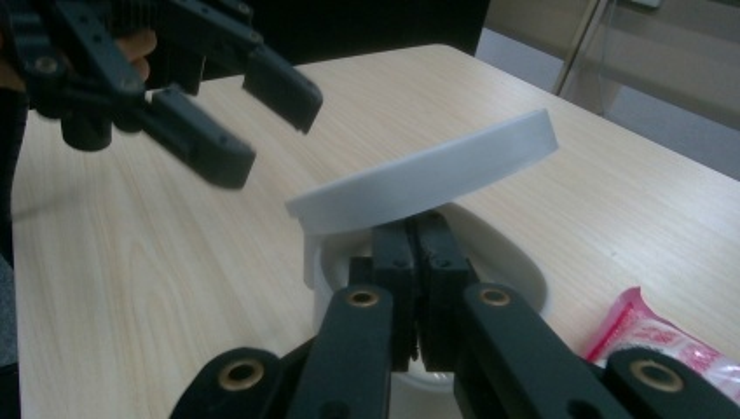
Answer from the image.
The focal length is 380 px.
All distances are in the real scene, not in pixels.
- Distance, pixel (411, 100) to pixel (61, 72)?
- Around 15.4 in.
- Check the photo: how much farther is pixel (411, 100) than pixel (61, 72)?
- Around 13.8 in.
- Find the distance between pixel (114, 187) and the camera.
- Around 12.0 in.
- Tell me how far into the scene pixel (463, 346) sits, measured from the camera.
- Around 2.8 in.
